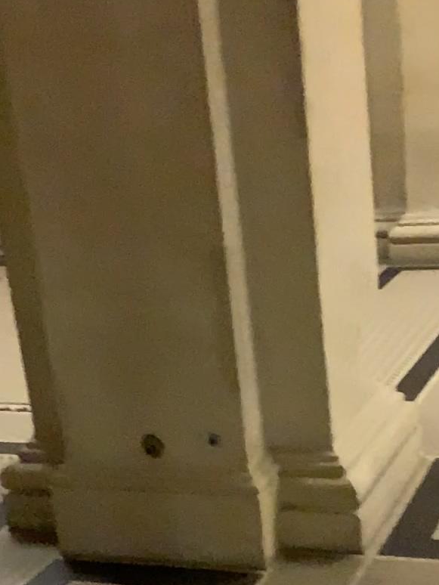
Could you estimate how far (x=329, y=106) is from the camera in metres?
3.11

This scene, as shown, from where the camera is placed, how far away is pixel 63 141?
3051 millimetres

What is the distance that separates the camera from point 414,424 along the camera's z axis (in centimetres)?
366

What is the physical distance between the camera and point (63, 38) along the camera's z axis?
117 inches

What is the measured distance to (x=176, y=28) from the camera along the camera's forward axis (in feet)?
9.46

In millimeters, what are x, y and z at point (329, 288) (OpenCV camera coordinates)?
(288, -10, 3154)

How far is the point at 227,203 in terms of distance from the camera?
302 cm

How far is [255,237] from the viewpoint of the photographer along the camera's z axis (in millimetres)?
3089

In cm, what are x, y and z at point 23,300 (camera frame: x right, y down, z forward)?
(-52, 2, 322)

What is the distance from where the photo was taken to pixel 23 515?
3464 millimetres

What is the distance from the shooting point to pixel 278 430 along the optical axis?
10.3 feet
